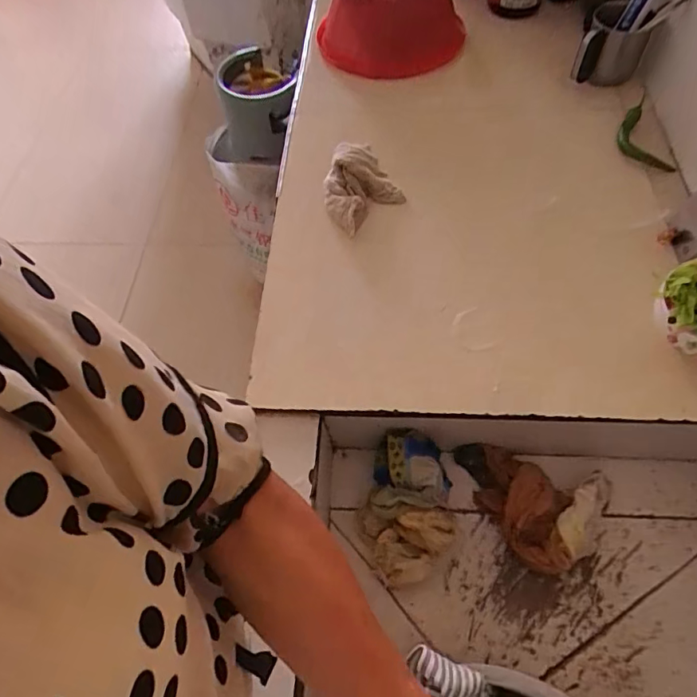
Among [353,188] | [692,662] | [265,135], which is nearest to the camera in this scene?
[692,662]

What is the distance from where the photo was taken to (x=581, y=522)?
62.9 cm

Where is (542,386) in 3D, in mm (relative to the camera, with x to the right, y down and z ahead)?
(245, 48, 632)

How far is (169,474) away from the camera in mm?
254

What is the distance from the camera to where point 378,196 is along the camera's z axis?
32.80 inches

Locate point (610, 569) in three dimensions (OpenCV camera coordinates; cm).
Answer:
(34.1, 28.8, 65.3)

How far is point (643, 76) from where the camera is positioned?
3.149ft

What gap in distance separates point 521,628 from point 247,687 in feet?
1.28

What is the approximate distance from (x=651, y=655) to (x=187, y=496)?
630mm

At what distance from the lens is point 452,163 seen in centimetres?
102.2

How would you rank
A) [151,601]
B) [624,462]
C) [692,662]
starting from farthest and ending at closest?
[624,462]
[692,662]
[151,601]

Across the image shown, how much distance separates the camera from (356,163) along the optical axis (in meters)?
0.83

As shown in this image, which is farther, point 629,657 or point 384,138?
point 384,138

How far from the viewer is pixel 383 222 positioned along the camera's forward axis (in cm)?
82.0

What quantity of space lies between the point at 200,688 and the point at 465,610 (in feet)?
1.49

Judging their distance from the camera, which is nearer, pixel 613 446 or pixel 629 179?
pixel 613 446

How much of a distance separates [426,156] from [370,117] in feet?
0.46

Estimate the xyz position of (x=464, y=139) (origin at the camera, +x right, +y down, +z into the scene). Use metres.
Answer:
(0.220, -0.397, 0.951)

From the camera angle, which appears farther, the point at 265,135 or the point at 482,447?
the point at 265,135

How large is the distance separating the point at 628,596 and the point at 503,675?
22.0 cm

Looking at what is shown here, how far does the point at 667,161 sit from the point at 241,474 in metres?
0.91

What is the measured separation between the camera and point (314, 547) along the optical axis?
32.7cm

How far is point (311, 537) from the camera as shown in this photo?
1.086 ft
